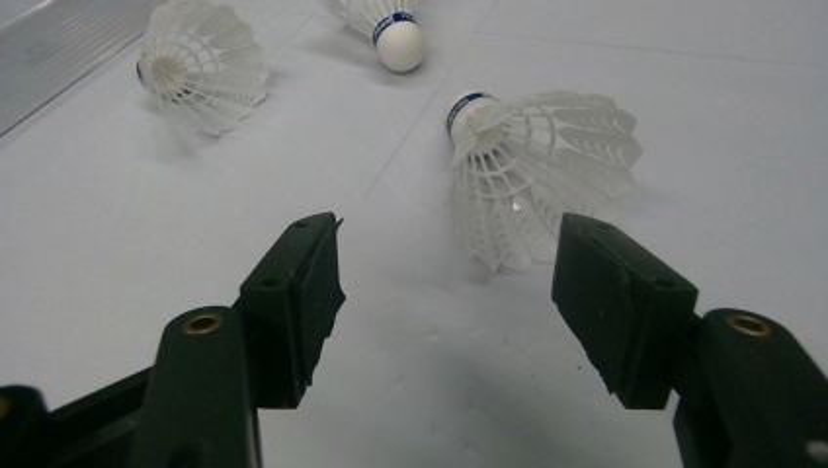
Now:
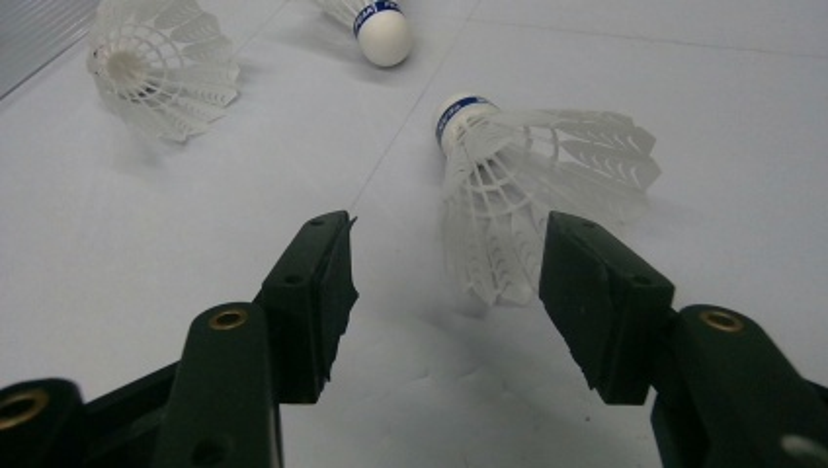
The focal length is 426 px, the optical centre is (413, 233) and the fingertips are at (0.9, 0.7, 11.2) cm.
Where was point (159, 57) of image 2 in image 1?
[196, 62]
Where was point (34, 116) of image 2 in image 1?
[81, 114]
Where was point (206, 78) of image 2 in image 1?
[238, 81]
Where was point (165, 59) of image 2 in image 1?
[201, 64]
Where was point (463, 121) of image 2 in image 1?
[470, 113]
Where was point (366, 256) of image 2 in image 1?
[381, 232]
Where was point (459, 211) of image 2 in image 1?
[466, 191]
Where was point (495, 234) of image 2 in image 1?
[498, 213]
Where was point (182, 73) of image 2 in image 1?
[217, 76]
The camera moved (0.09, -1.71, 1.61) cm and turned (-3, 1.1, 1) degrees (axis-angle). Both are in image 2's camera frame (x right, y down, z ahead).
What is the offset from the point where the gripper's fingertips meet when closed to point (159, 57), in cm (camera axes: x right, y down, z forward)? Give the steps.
Match in image 1: (196, 62)
Lens distortion: small
Without the rotation = (196, 62) rotated by (3, -1.1, -1) degrees = (177, 38)
Parallax in y = 38 - 57 = -19 px
Pixels from centre = 38 - 233 = -195 px
Depth = (focal length * move down - pixels from centre * move ahead) / parallax = (426 * (-1.71) - (-195) * 1.61) / (-19) = (-728.46 - (-313.95)) / (-19) = -414.51 / (-19) = 21.8 cm
Right of the camera = (x - centre x) * depth / focal length = (159 - 413) * 21.8 / 426 = -13.0 cm
Down from the camera = (y - centre y) * depth / focal length = (57 - 233) * 21.8 / 426 = -9.0 cm
From the fingertips = (right, down, depth) - fingertips = (-13.0, -9.0, 21.8) - (0.9, 0.7, 11.2) = (-13.9, -9.7, 10.6) cm
Between the fingers? no
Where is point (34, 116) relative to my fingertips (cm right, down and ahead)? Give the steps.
Match in image 1: (81, 114)
Lens distortion: small
Without the rotation = (81, 114) rotated by (3, -1.1, -1) degrees = (60, 94)
Parallax in x = 60 - 34 = 26 px
Pixels from centre = 60 - 413 = -353 px
Depth = (focal length * move right - pixels from centre * move ahead) / parallax = (426 * 0.09 - (-353) * 1.61) / 26 = (38.34 - (-568.33)) / 26 = 606.67 / 26 = 23.3 cm
Right of the camera: about -20.9 cm
Down from the camera: about -6.5 cm
From the fingertips = (right, down, depth) - fingertips = (-20.9, -6.5, 23.3) - (0.9, 0.7, 11.2) = (-21.8, -7.2, 12.1) cm
Between the fingers? no
